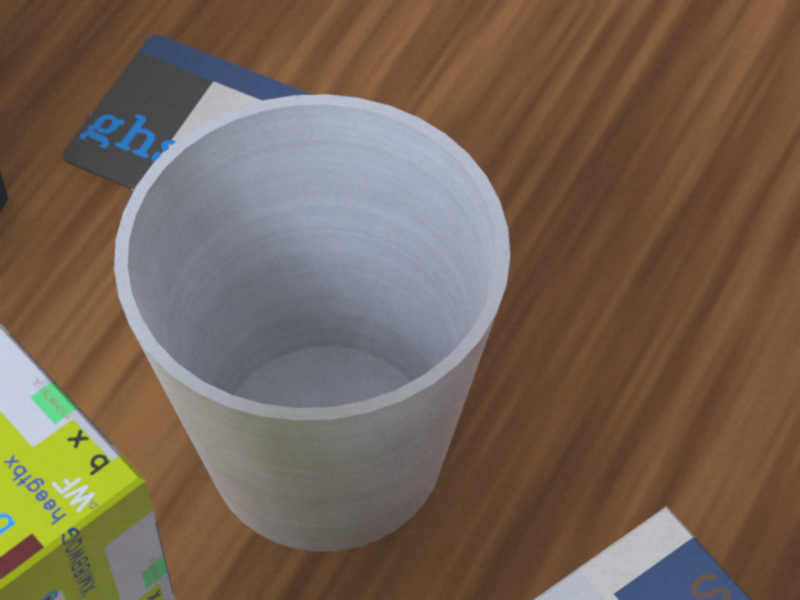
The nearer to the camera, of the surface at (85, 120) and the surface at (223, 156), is the surface at (223, 156).
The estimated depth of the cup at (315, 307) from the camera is 50.3 centimetres.
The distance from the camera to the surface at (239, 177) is 46.0 centimetres.
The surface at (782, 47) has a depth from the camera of 57.8 centimetres.
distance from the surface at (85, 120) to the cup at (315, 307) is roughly 10.8 centimetres
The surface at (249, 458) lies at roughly 43.1 centimetres from the camera.
